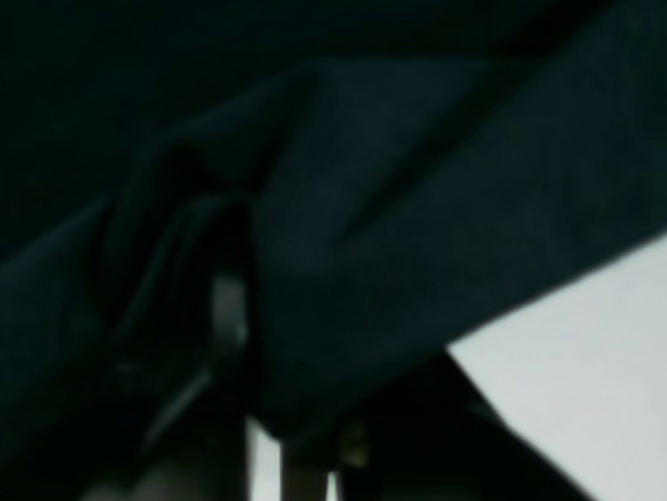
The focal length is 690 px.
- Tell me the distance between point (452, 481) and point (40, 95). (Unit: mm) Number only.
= 115
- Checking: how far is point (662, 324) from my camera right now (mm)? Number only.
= 138
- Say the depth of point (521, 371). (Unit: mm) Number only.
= 145
